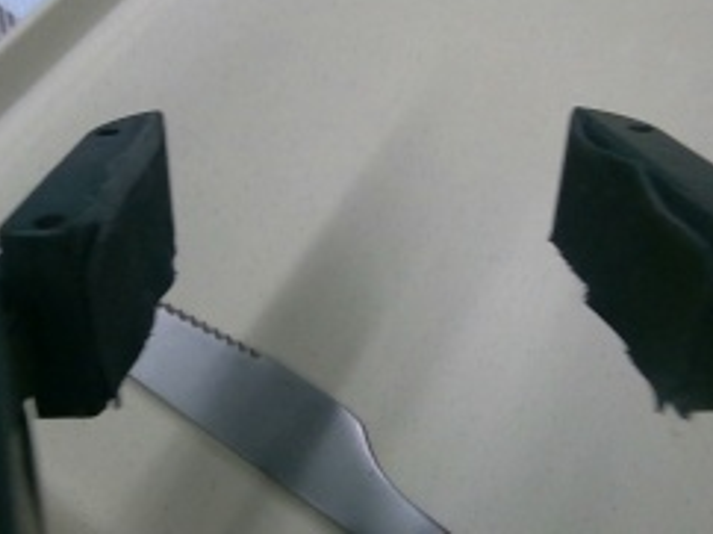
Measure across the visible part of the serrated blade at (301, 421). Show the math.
Physical size ≈ 2.1 cm
Edge pixels: (266, 472), (323, 390)
Size in the image = √((323 - 266)² + (472 - 390)²) = 100 px
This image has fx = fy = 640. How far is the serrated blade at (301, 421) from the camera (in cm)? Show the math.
Depth = focal length × physical size / size in the image = 640 × 2.1 / 100 = 13.4 cm
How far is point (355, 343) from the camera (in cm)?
15.0
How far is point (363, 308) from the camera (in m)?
0.153
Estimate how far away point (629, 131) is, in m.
0.096
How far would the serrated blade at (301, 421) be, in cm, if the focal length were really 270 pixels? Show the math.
Depth = focal length × physical size / size in the image = 270 × 2.1 / 100 = 5.7 cm
